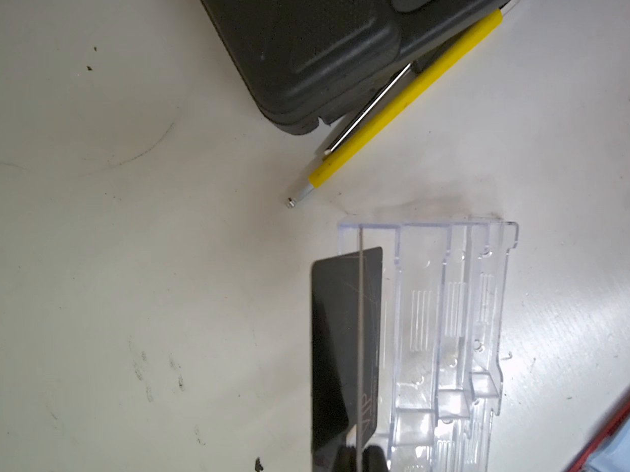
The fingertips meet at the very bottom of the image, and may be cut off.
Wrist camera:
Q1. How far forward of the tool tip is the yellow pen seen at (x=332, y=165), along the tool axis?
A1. 5.9 inches

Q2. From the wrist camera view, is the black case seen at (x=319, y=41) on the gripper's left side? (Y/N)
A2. Y

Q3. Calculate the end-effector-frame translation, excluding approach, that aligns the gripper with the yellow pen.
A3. 0.7 inches left, 2.0 inches up

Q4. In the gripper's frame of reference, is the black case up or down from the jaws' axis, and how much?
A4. 4.1 inches up

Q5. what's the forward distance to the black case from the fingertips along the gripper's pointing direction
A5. 4.2 inches

